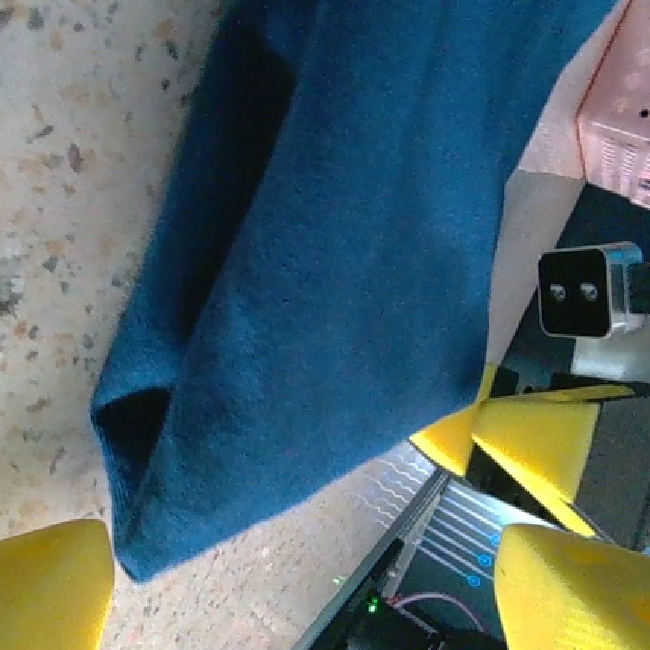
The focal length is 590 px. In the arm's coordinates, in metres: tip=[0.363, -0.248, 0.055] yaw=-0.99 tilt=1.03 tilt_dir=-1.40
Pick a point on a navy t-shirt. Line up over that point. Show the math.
Navy t-shirt: at (325, 258)
Where the gripper would land: (198, 484)
Gap right in the picture ≈ 0.039 m
Gap up in the picture ≈ 0.023 m
Picture right, in the arm's axes = (cos(yaw), sin(yaw)) = (cos(-0.99), sin(-0.99)) = (0.549, -0.836)
Picture up, in the arm's axes = (-sin(yaw), cos(yaw)) = (0.836, 0.549)
Move = gap right × picture right + gap up × picture up = 0.039 × (0.549, -0.836) + 0.023 × (0.836, 0.549) = (0.041, -0.020) m
Target = tip + move = (0.363, -0.248) + (0.041, -0.020) = (0.404, -0.268) m
Distance to move = √(0.041² + (-0.020)²) = 0.046 m
Lined up already (within 0.02 m)? 0.046 ≥ 0.02, so no
